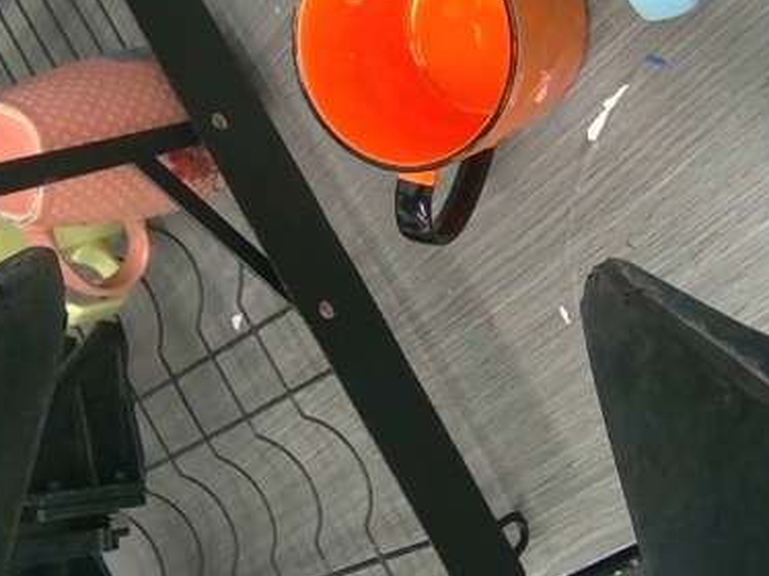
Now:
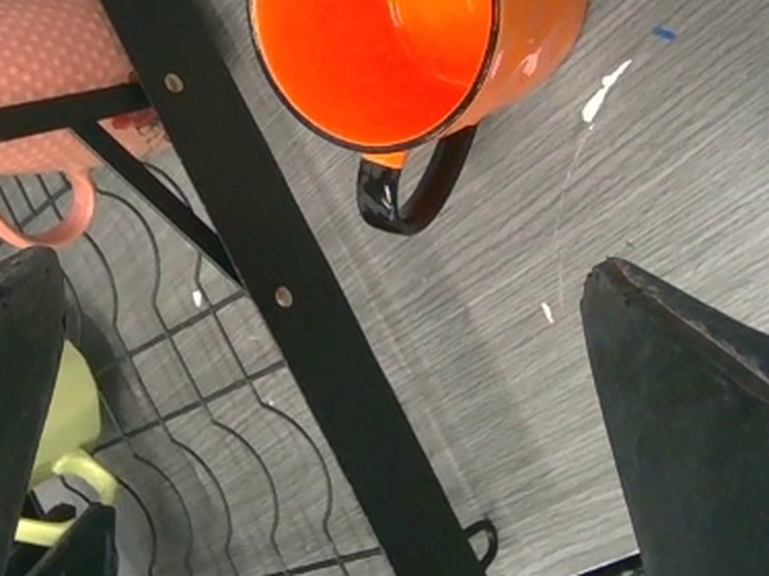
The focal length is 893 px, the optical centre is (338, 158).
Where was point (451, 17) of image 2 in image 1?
[464, 54]
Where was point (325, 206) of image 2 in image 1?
[357, 229]
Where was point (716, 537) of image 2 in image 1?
on the gripper
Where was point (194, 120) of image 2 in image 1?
[238, 153]
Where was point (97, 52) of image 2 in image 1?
[152, 95]
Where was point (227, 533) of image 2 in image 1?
[272, 543]
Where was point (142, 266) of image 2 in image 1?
[184, 293]
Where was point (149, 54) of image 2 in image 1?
[197, 96]
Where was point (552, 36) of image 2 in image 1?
[559, 65]
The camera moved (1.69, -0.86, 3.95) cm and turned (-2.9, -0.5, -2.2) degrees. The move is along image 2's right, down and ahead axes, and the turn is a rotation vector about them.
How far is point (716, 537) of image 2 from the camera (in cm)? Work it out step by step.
In image 1: it moves with the camera, so can't triangulate
Depth by eye ≈ 9.8 cm
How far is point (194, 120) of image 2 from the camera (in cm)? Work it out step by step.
In image 1: (238, 153)
Lens distortion: small
With the camera's turn undone = (238, 153) rotated by (2.9, 0.5, 2.2) degrees = (247, 104)
Shift in x = 247 - 194 = 53 px
Pixels from centre = 247 - 338 = -91 px
Depth = (focal length × move right - pixels from centre × move ahead) / shift = (893 × 1.69 - (-91) × 3.95) / 53 = (1509.17 - (-359.45)) / 53 = 1868.62 / 53 = 35.3 cm
